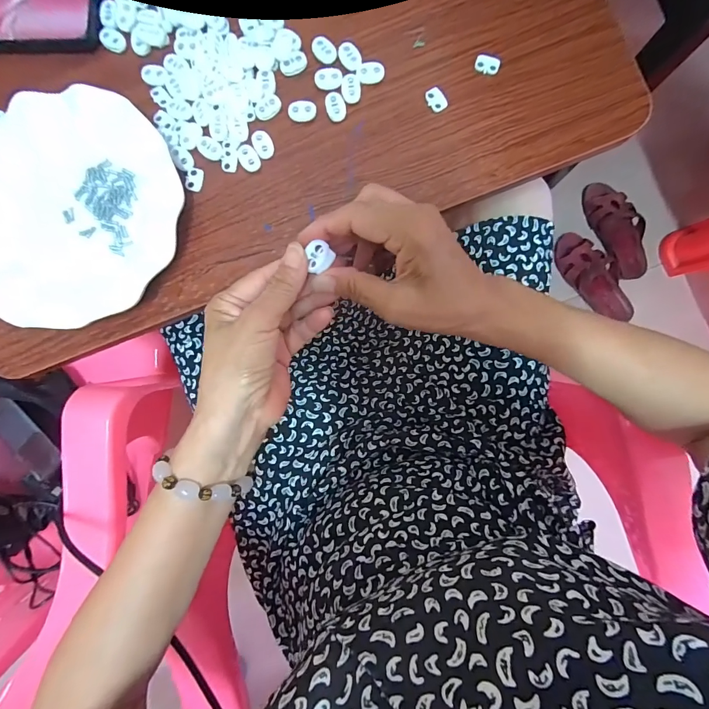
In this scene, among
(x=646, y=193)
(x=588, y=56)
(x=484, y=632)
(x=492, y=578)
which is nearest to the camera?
(x=484, y=632)

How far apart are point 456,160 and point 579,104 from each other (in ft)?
0.352

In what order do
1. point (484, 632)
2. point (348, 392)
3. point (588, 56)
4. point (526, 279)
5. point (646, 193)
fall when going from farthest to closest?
1. point (646, 193)
2. point (348, 392)
3. point (526, 279)
4. point (588, 56)
5. point (484, 632)

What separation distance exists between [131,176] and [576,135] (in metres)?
0.367

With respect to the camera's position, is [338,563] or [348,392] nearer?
[338,563]

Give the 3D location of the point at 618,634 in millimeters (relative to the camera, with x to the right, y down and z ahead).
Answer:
(118, 125, 163)

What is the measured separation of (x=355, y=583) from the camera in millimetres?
299

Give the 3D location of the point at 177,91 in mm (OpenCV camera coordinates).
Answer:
(-149, -221, 306)

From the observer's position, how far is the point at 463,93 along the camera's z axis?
29.7cm

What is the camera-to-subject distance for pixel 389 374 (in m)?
0.448

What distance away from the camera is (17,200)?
0.303 meters

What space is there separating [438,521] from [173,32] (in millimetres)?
474

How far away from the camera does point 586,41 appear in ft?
0.952

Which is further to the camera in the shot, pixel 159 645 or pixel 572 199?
pixel 572 199

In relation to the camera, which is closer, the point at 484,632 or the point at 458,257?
the point at 484,632

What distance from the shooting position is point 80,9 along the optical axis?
308mm

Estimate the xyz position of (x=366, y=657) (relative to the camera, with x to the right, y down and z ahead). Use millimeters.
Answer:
(6, 158, 190)

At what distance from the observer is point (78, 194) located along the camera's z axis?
1.009 feet

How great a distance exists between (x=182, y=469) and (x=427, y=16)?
398mm

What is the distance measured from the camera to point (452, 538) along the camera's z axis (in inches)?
11.94

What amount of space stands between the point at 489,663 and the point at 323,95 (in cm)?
38.9

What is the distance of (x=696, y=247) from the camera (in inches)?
29.11

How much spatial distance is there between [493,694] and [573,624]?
0.160ft
